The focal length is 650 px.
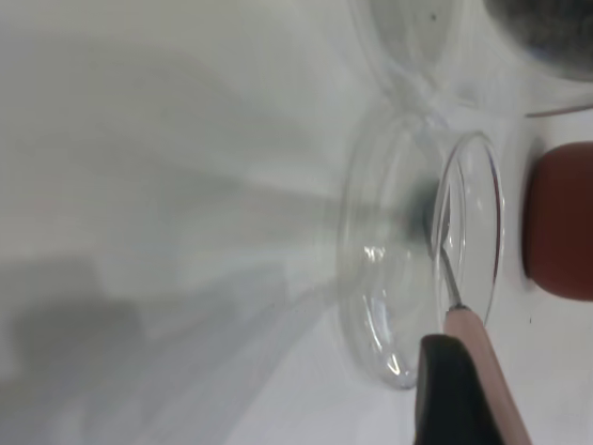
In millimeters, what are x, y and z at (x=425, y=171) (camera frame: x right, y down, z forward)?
(48, -19, 240)

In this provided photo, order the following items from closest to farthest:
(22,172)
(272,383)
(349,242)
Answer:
(22,172) < (272,383) < (349,242)

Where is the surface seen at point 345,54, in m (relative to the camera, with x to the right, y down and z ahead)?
(0.014, -0.047, 0.183)

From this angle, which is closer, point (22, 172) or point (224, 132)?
point (22, 172)

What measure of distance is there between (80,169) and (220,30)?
0.151 ft

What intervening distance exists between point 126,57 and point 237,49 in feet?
0.106

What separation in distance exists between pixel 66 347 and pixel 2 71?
0.045m

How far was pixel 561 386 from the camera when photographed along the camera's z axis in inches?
21.68

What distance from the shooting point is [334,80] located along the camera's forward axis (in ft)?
0.587

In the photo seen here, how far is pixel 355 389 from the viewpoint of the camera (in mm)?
205

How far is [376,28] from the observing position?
19.8 cm

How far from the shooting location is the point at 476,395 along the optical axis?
0.333 ft

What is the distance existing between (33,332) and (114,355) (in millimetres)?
18

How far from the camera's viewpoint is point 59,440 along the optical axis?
0.110 m

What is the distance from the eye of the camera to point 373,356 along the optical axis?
21.4cm

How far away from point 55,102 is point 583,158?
12.74 inches

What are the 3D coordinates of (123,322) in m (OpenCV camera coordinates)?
(-0.031, 0.018, 0.120)

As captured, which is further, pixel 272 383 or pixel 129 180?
pixel 272 383

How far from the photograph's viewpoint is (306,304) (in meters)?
0.175

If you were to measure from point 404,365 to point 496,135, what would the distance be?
13.8 centimetres

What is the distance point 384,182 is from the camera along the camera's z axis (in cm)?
21.0

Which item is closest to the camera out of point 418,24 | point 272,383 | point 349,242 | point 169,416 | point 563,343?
point 169,416
